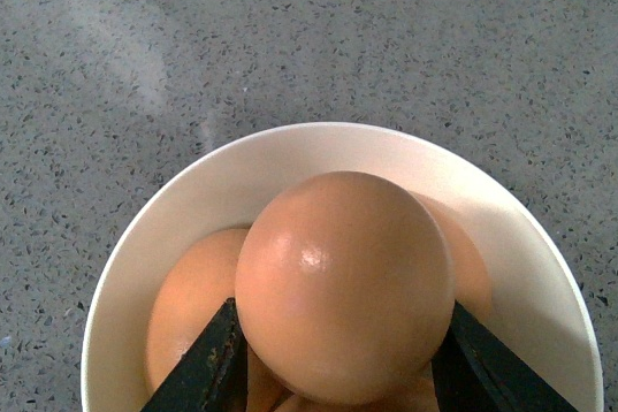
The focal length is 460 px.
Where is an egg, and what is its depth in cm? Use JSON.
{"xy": [344, 283], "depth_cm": 7.2}
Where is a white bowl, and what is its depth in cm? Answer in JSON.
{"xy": [541, 321], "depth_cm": 11.3}
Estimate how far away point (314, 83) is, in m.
0.202
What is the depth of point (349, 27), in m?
0.219
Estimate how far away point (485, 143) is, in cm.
18.6
